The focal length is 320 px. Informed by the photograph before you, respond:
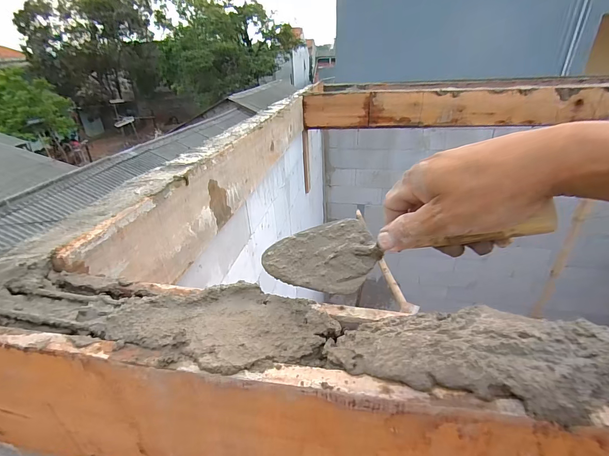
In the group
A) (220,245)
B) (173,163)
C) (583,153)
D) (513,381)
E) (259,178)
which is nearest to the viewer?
(583,153)

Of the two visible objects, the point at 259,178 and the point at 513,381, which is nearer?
the point at 513,381

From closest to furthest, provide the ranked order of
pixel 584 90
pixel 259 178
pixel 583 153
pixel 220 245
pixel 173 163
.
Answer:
pixel 583 153 < pixel 173 163 < pixel 220 245 < pixel 259 178 < pixel 584 90

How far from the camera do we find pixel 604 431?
0.684ft

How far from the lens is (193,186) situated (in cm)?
74.6

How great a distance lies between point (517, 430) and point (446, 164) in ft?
0.64

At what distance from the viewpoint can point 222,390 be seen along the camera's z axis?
0.26 metres

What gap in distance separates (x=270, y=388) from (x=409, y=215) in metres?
0.17

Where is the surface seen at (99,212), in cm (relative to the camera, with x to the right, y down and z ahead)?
(-36.2, -2.8, 56.2)

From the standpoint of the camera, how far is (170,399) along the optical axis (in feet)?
0.91

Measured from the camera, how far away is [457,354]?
0.813 feet

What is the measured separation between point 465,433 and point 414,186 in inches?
7.35

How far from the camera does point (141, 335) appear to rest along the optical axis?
28.5 cm

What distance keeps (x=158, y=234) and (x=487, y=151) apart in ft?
1.89

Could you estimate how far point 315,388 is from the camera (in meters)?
0.24

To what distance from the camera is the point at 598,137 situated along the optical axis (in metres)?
0.17

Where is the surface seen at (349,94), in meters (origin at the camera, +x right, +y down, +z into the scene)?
(0.269, -0.801, 1.902)

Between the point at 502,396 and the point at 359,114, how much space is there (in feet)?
6.37

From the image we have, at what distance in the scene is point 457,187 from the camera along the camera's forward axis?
21.5cm

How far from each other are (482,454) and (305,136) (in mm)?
2051

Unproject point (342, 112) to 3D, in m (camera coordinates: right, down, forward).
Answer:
(0.239, -0.725, 1.988)

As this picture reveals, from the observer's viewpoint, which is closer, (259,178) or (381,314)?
(381,314)

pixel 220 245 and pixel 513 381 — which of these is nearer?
pixel 513 381
